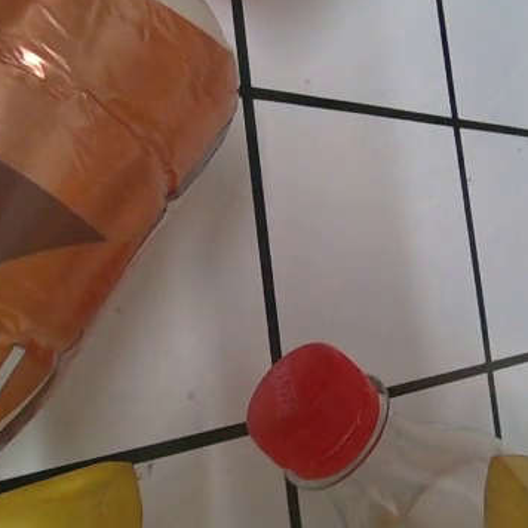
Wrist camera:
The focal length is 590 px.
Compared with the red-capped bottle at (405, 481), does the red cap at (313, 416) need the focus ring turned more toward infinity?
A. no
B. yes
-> A. no
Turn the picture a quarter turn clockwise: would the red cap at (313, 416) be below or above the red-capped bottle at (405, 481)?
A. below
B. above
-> B. above
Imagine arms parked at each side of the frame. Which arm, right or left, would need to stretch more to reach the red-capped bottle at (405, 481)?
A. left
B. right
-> A. left
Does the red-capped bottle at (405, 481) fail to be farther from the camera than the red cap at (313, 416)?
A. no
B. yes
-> A. no
